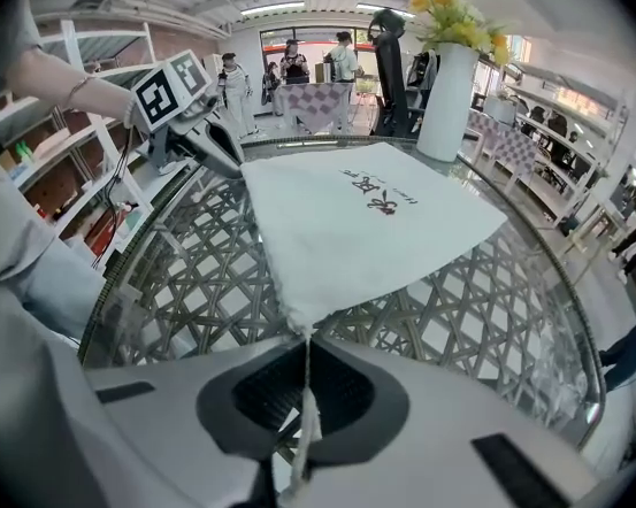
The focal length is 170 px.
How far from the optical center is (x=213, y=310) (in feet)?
0.45

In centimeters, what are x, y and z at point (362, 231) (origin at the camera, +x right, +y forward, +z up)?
(4.2, 15.9, 2.1)

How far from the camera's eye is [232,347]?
0.12m

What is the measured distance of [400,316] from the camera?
0.13 meters

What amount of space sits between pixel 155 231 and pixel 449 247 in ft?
1.25

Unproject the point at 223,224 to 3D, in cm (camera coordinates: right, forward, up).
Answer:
(-12.0, 20.3, 3.7)

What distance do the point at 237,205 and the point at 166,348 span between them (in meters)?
0.19

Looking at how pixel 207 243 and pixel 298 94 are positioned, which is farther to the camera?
pixel 298 94

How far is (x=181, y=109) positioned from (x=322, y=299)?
0.26 meters

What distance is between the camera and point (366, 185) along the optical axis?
228 millimetres

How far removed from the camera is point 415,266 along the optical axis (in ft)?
0.51

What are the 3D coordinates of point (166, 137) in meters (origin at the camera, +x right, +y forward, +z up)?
(-0.190, 0.148, 0.148)

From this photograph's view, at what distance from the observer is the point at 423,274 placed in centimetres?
15.5

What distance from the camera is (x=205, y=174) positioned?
0.29m

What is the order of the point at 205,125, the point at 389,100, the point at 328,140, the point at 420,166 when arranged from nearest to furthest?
the point at 205,125 < the point at 420,166 < the point at 328,140 < the point at 389,100

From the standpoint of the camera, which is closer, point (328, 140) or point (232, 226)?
point (232, 226)

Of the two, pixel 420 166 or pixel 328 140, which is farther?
pixel 328 140

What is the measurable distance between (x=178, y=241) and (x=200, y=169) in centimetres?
22.0

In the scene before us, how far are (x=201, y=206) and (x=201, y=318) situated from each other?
0.18 metres

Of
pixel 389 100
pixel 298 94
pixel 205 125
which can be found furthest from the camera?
pixel 298 94

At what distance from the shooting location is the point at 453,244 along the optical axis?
0.540 ft

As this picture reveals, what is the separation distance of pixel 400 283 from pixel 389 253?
30mm

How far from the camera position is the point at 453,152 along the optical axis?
0.929 feet
